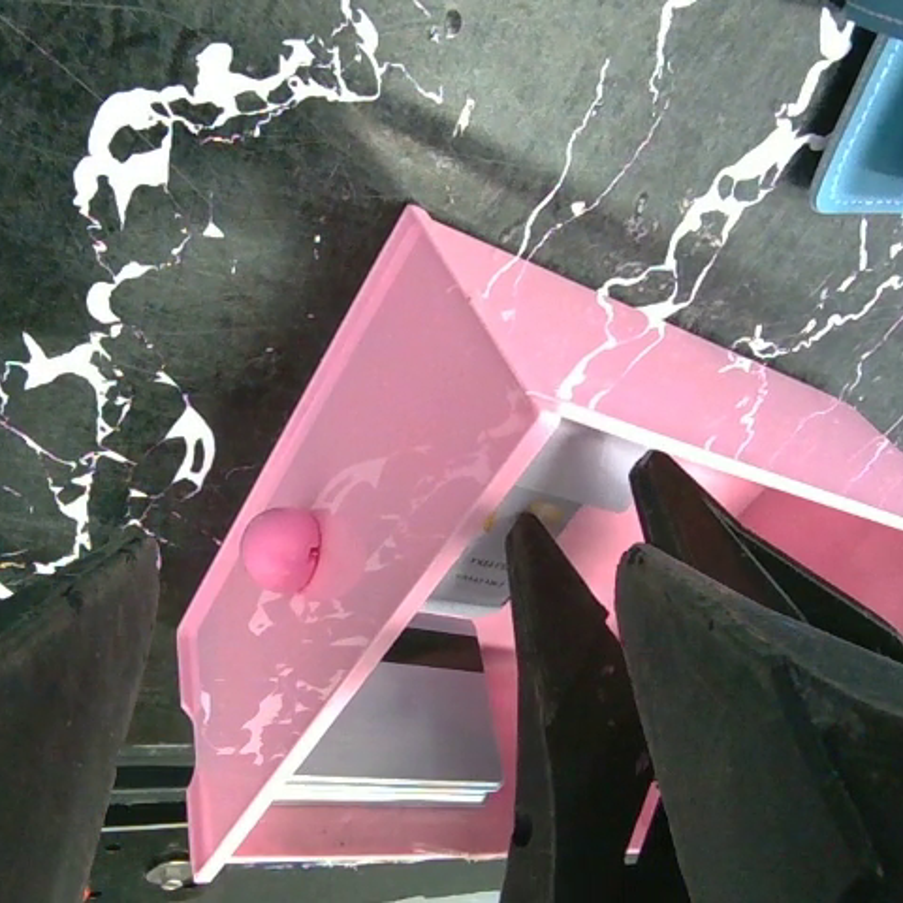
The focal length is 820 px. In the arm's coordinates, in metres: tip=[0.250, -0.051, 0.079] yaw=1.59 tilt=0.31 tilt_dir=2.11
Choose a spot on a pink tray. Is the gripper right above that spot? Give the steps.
Pink tray: pixel (484, 352)
Going straight down, the gripper lands at: (381, 551)
Gap right in the image ≈ 0.022 m
Gap up in the image ≈ 0.033 m
Image right, in the arm's axes = (cos(yaw), sin(yaw)) = (cos(1.59), sin(1.59)) = (-0.019, 1.000)
Image up, in the arm's axes = (-sin(yaw), cos(yaw)) = (-1.000, -0.019)
Move = gap right * image right + gap up * image up = 0.022 * (-0.019, 1.000) + 0.033 * (-1.000, -0.019) = (-0.033, 0.021) m
New position = tip + move = (0.250, -0.051) + (-0.033, 0.021) = (0.217, -0.030) m
Length of the move = sqrt((-0.033)^2 + 0.021^2) = 0.039 m
Lined up (within 0.02 m)? 0.039 >= 0.02, so no
